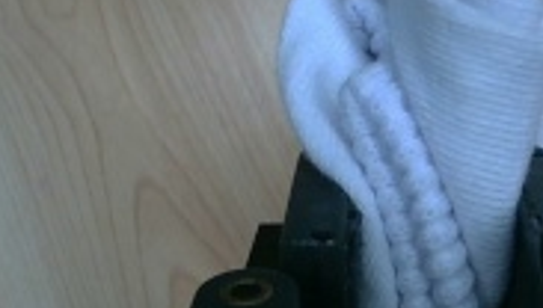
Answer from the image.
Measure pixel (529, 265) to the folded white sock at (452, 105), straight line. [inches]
0.9 in
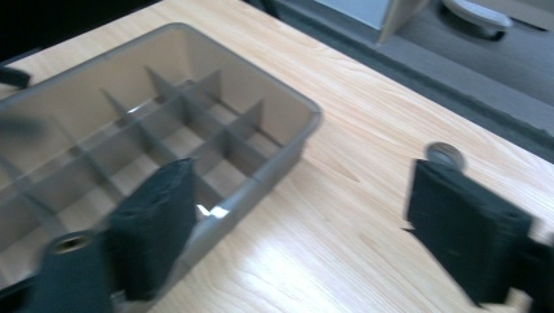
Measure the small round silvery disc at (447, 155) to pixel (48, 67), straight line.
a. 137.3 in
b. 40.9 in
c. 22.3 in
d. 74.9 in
c
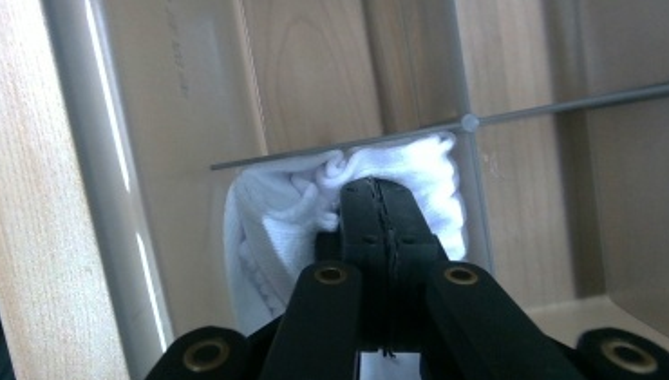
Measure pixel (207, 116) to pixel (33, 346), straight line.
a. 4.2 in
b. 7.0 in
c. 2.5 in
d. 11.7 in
a
